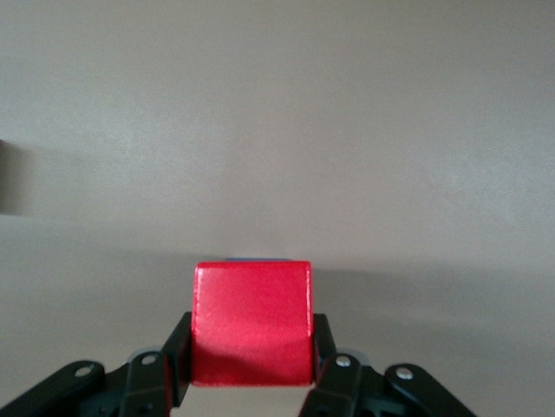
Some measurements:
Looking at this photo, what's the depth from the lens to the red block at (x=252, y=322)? 13.4 centimeters
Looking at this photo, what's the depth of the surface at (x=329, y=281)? 25.1 centimeters
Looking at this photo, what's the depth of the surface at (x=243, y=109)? 25.1 centimeters
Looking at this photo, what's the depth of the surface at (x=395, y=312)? 25.0 centimeters
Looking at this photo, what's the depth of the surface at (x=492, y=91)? 24.6 centimeters
